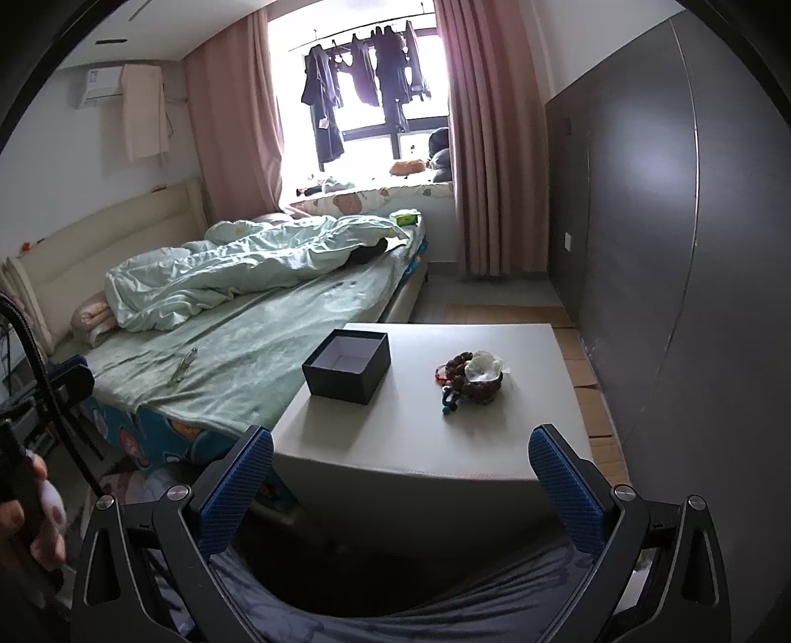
Query: The small black box at pixel column 341, row 353 width?
Options: 54.7 centimeters | 12.5 centimeters | 26.2 centimeters | 114.4 centimeters
Result: 12.5 centimeters
